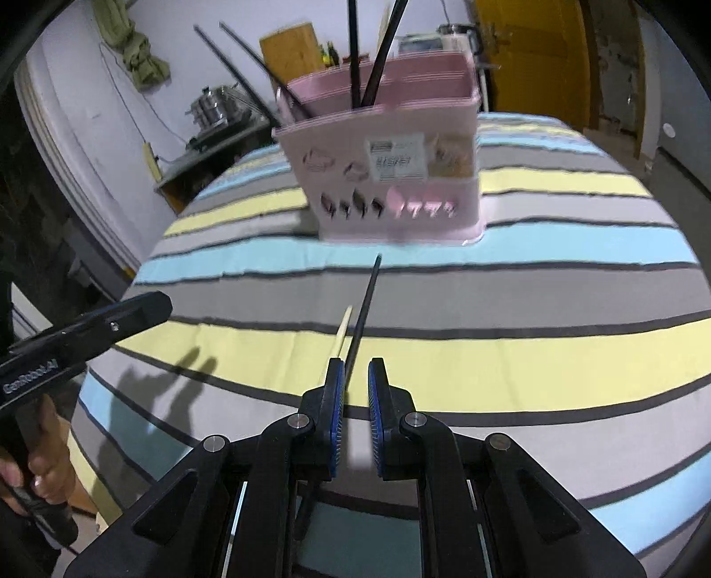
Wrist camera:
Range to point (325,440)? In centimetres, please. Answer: 7.3 cm
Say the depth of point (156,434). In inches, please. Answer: 6.4 in
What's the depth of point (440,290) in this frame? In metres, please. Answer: 0.176 m
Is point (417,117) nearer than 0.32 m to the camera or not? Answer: yes
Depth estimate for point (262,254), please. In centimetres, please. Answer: 25.7 cm
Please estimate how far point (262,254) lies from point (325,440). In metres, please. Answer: 0.218 m
